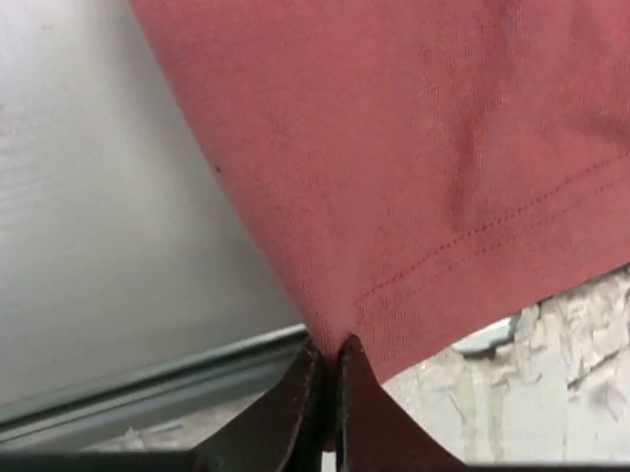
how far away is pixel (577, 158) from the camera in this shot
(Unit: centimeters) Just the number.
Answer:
16.0
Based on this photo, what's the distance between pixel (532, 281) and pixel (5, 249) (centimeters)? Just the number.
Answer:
13.6
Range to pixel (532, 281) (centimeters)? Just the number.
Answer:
16.5
